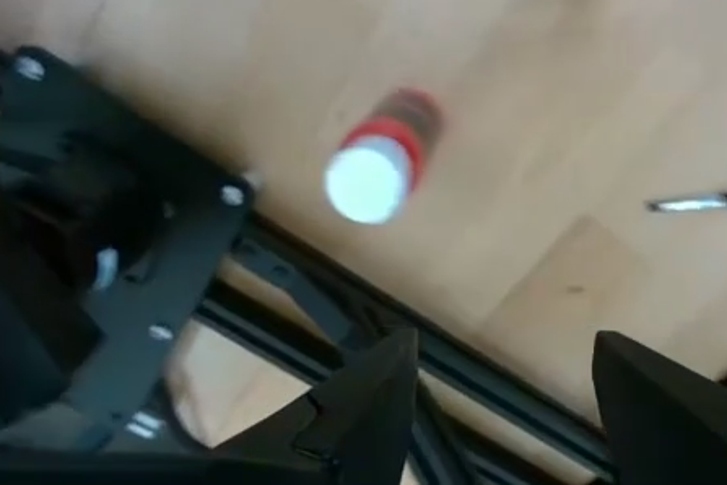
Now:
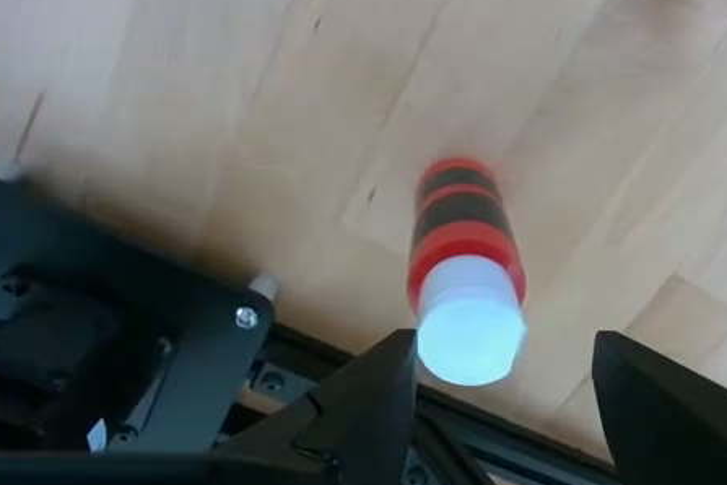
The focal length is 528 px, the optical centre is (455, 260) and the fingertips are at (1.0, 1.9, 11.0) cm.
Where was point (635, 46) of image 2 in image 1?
[555, 13]
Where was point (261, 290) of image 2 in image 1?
[249, 179]
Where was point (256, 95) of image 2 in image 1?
[256, 14]
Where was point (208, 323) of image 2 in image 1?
[202, 195]
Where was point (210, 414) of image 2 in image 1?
[196, 274]
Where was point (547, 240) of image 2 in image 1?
[476, 170]
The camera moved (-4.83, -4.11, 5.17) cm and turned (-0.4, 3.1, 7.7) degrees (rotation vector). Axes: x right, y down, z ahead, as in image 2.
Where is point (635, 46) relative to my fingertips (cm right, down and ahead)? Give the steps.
Match in image 1: (555, 13)
Lens distortion: small
With the camera's turn undone = (555, 13) rotated by (0.4, -3.1, -7.7) degrees = (492, 1)
Disparity in x = 492 - 635 = -143 px
Pixels from centre = 492 - 455 = 37 px
Depth = (focal length * move right - pixels from centre * move ahead) / disparity = (528 * (-4.83) - 37 * 5.17) / (-143) = (-2550.24 - 191.29) / (-143) = -2741.53 / (-143) = 19.2 cm
Right of the camera = (x - centre x) * depth / focal length = (635 - 455) * 19.2 / 528 = 6.5 cm
Down from the camera = (y - centre y) * depth / focal length = (46 - 260) * 19.2 / 528 = -7.8 cm
From the fingertips = (right, down, depth) - fingertips = (6.5, -7.8, 19.2) - (1.0, 1.9, 11.0) = (5.5, -9.7, 8.2) cm
Between the fingers? no
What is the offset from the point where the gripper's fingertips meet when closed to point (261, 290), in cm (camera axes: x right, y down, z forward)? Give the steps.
Match in image 1: (249, 179)
Lens distortion: small
With the camera's turn undone = (249, 179) rotated by (0.4, -3.1, -7.7) degrees = (206, 204)
Disparity in y = 204 - 290 = -86 px
Pixels from centre = 204 - 260 = -56 px
Depth = (focal length * move down - pixels from centre * move ahead) / disparity = (528 * (-4.11) - (-56) * 5.17) / (-86) = (-2170.08 - (-289.52)) / (-86) = -1880.56 / (-86) = 21.9 cm
Right of the camera = (x - centre x) * depth / focal length = (261 - 455) * 21.9 / 528 = -8.0 cm
Down from the camera = (y - centre y) * depth / focal length = (290 - 260) * 21.9 / 528 = 1.2 cm
From the fingertips = (right, down, depth) - fingertips = (-8.0, 1.2, 21.9) - (1.0, 1.9, 11.0) = (-9.0, -0.7, 10.9) cm
Between the fingers? no
